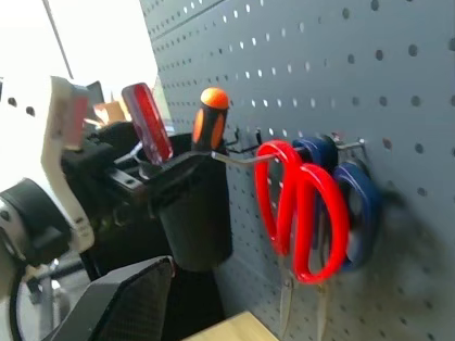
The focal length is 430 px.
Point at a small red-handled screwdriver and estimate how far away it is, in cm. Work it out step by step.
Pixel: (211, 118)
Opposite edges: (204, 150), (216, 88)
Size in the image = sqrt((216 - 204)**2 + (150 - 88)**2) = 63 px
Real size ~ 5.0 cm
Distance = focal length * real size / size in the image = 430 * 5.0 / 63 = 34.1 cm
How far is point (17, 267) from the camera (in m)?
0.249
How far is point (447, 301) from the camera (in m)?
0.241
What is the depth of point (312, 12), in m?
0.258
